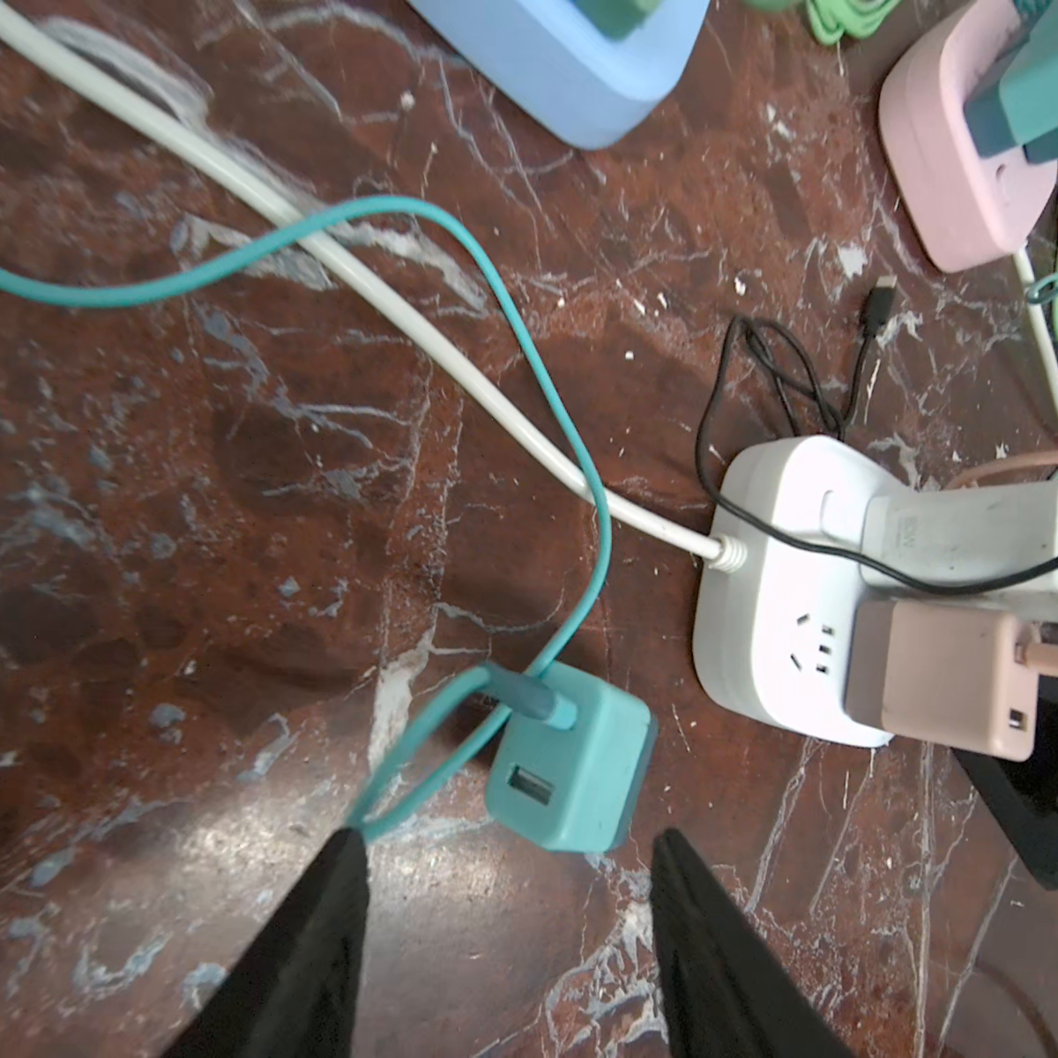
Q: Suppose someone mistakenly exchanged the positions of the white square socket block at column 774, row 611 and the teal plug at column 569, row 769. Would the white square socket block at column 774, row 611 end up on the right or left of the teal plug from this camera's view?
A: left
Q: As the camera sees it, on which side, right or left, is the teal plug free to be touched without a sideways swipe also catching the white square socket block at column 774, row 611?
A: left
